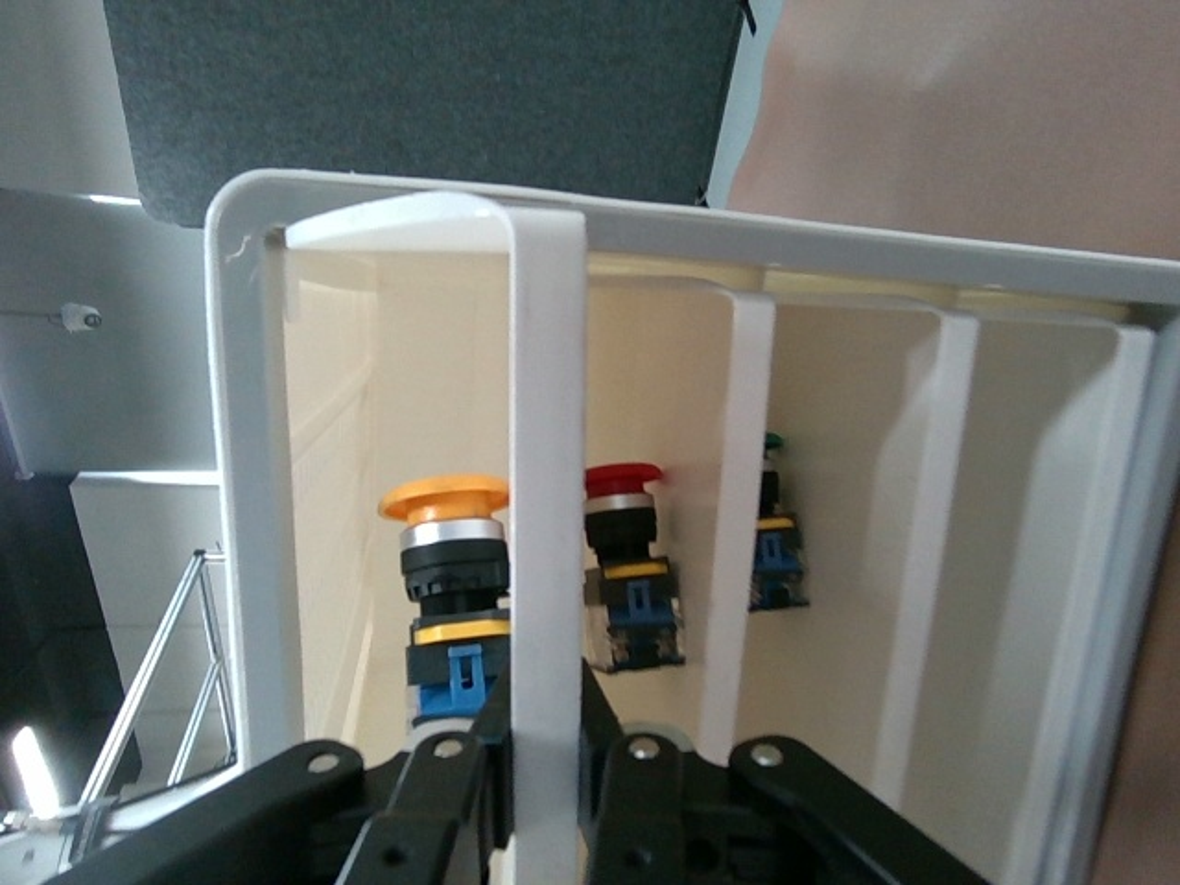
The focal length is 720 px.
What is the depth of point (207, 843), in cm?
9.3
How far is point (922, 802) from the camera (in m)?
0.317
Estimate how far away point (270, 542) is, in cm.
17.5
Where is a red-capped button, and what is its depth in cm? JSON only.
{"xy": [627, 574], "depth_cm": 26.4}
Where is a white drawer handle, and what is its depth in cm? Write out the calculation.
Location: (548, 535)
Endpoints: (509, 547), (581, 545)
Size in pixels = sqrt((581 - 509)**2 + (547 - 545)**2) = 72 px
Actual size ~ 1.2 cm
Distance from the camera = focal length * actual size / size in pixels = 720 * 1.2 / 72 = 12.0 cm
